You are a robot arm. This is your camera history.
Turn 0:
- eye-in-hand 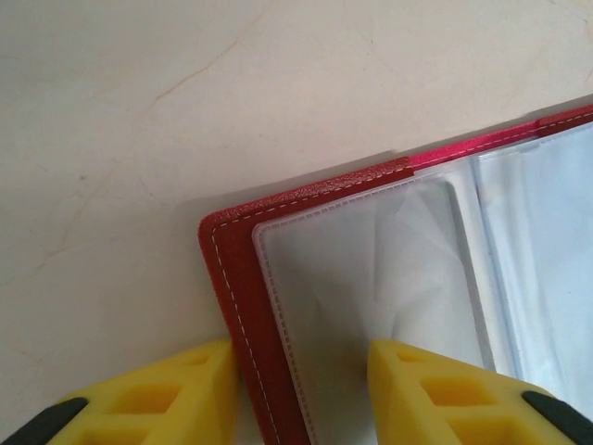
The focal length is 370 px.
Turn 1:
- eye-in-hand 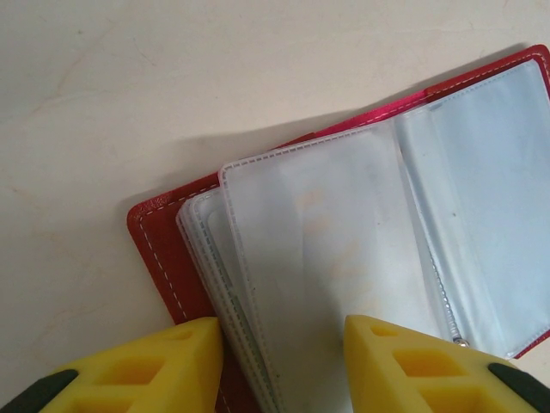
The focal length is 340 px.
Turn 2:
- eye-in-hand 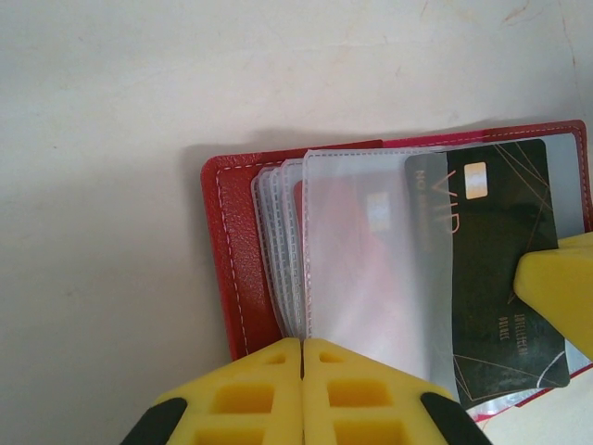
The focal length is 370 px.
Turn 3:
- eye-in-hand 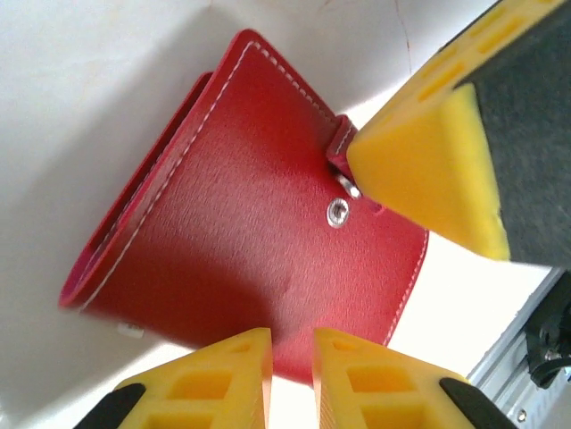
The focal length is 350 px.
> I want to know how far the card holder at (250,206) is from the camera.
89 millimeters
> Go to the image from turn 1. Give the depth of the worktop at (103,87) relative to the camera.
87 millimeters
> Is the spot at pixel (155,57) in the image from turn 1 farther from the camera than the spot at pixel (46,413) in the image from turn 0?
yes
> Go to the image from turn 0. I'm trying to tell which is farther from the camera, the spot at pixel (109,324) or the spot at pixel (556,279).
the spot at pixel (556,279)
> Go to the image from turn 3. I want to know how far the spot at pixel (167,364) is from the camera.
71 millimeters
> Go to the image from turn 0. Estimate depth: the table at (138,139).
87 millimeters
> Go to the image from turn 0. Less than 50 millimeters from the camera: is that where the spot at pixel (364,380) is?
no
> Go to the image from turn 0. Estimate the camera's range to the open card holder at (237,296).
87 millimeters
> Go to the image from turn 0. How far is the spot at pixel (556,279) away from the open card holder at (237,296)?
99 millimeters
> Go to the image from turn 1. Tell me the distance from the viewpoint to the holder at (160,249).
90 millimeters
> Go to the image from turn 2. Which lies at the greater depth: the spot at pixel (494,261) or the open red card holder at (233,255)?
the spot at pixel (494,261)
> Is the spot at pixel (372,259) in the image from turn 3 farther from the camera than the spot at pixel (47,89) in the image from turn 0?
yes
